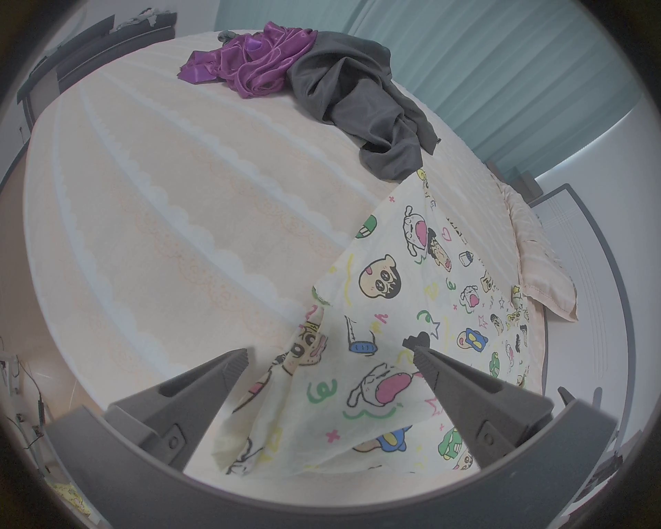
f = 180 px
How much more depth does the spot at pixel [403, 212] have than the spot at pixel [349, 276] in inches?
1.9in
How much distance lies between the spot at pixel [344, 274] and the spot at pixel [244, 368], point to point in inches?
3.7in
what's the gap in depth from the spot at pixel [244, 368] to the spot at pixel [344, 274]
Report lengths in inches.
2.0in
